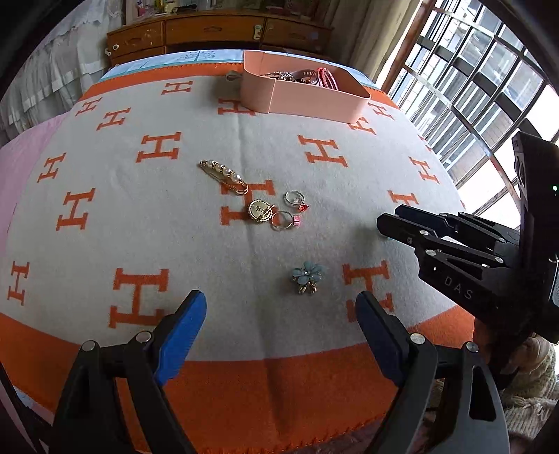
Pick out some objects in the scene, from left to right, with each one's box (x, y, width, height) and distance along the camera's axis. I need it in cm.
- pearl hair pin: [199, 160, 49, 36], 17.2 cm
- pink storage box: [241, 50, 129, 73], 20.7 cm
- ring: [284, 190, 21, 17], 17.9 cm
- blue flower hair clip: [292, 261, 33, 33], 15.0 cm

